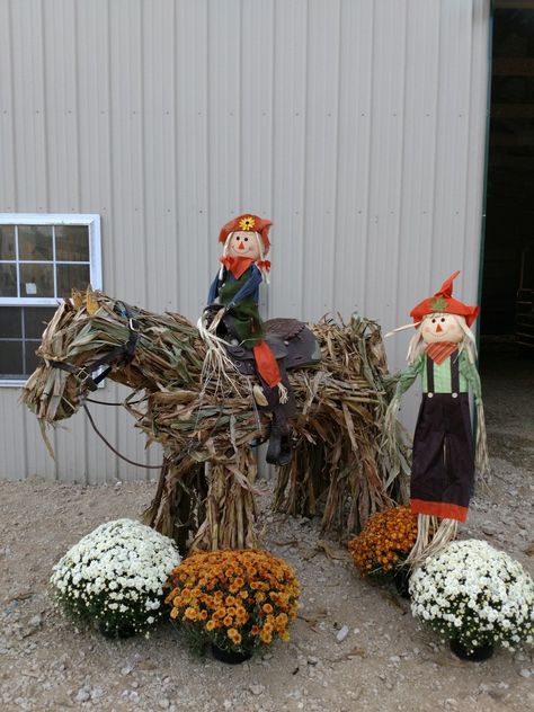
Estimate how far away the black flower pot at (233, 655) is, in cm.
262.5
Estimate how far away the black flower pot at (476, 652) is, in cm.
269.9
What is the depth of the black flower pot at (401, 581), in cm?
318.9
